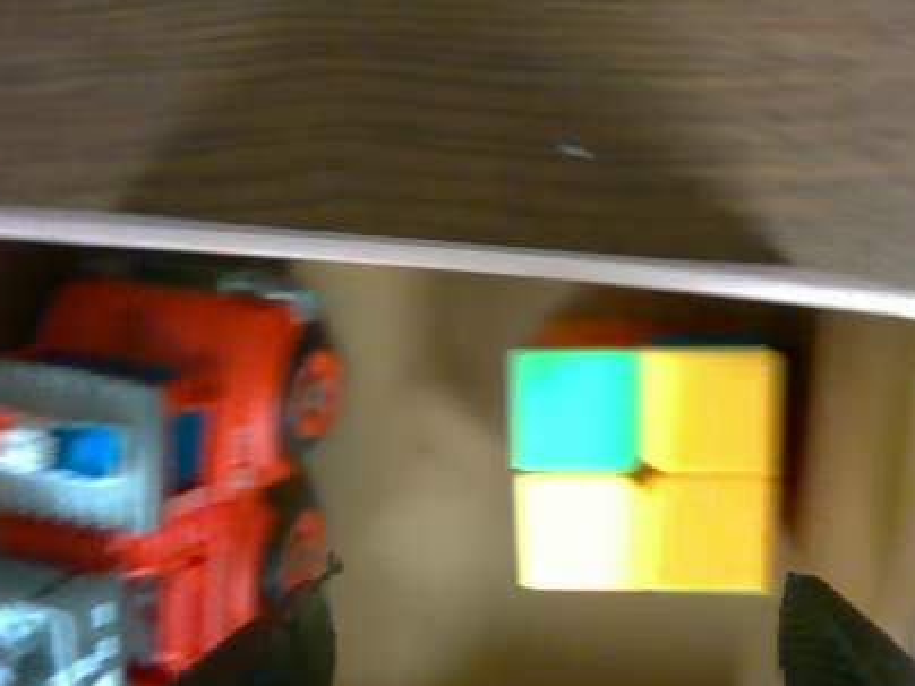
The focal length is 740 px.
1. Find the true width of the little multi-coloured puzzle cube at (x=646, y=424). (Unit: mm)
52 mm
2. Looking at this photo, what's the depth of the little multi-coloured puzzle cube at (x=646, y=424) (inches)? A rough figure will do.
6 in
